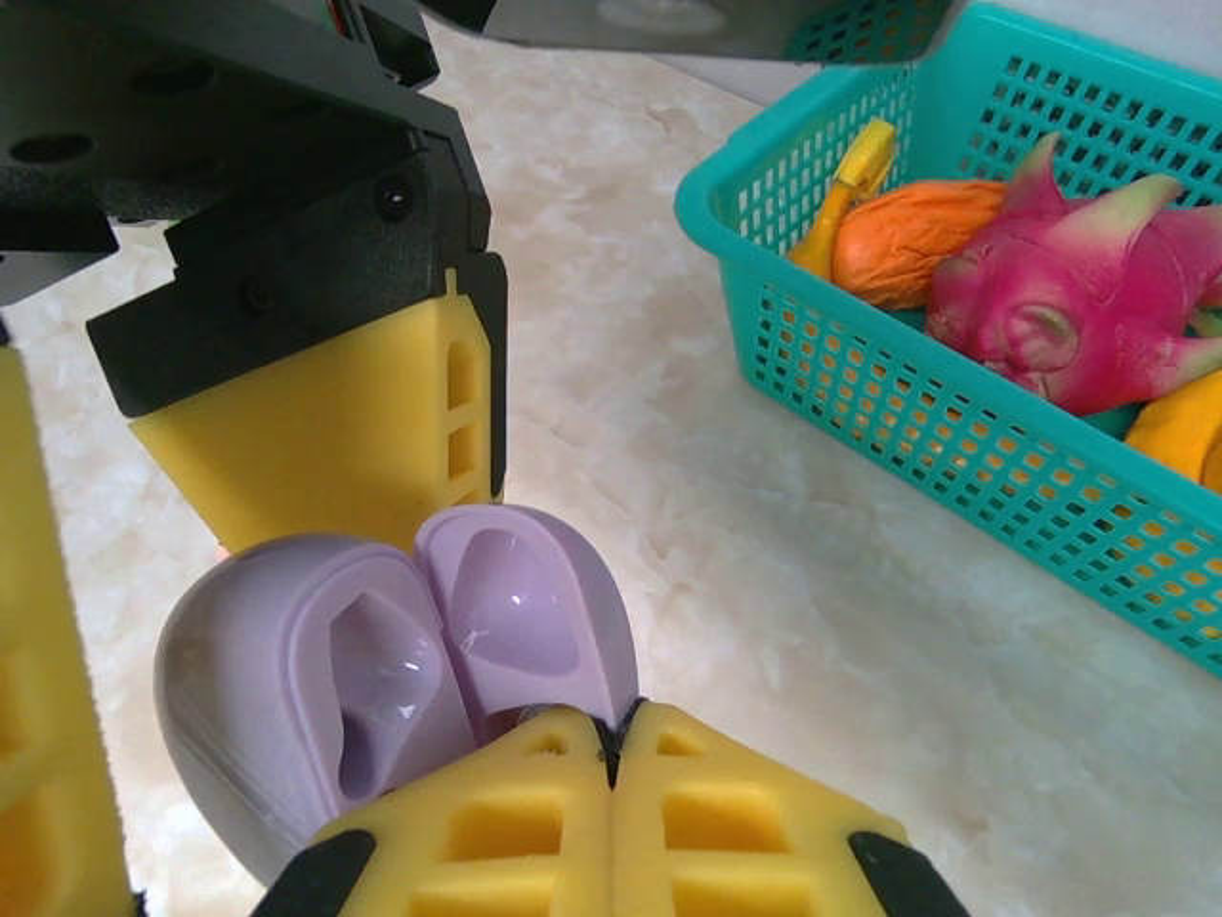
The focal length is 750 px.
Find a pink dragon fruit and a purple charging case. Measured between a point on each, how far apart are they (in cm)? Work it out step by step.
Pink dragon fruit: at (1075, 297), depth ≈ 28.9 cm
Purple charging case: at (388, 673), depth ≈ 8.1 cm
Difference in the image plane ≈ 22.3 cm
Depth difference = 28.9 - 8.1 = 20.8 cm
Distance = √(difference in the image plane² + depth difference²) = √(22.3² + 20.8²) = 30.5 cm
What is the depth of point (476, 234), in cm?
11.4
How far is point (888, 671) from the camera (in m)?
0.297
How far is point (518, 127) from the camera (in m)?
0.511
